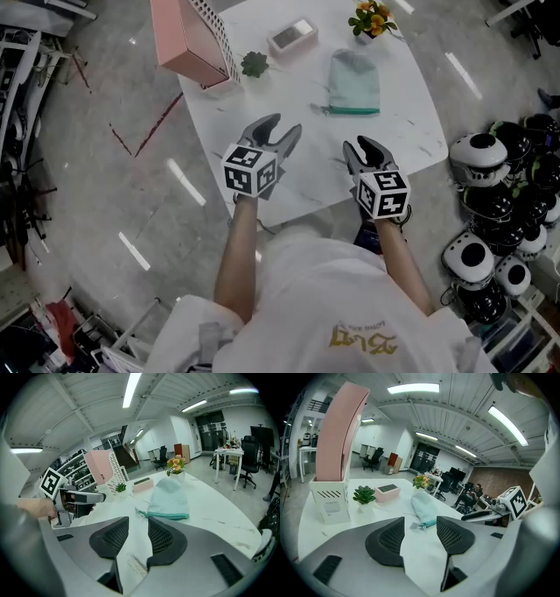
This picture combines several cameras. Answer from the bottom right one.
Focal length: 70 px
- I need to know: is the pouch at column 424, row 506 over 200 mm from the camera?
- Yes.
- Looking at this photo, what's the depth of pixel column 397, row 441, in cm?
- 277.1 cm.
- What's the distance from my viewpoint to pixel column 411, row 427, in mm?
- 2979 mm.
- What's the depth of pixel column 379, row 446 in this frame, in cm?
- 286.4 cm.
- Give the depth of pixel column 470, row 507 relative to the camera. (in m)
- 2.758 m.
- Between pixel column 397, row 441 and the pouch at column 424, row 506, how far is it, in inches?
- 137.2 in.
